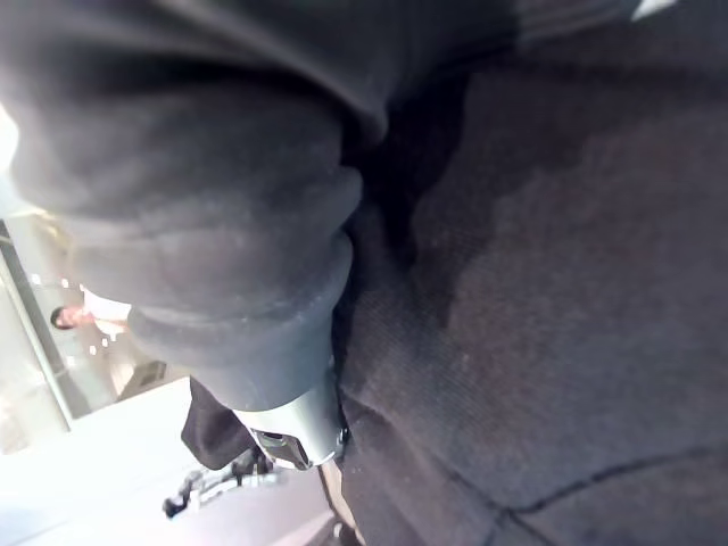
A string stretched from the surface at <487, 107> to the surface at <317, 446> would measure 9.3 cm.
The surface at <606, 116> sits 6.0 cm from the camera.
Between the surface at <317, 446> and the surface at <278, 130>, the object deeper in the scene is the surface at <317, 446>.
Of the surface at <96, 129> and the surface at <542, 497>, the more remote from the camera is the surface at <542, 497>.
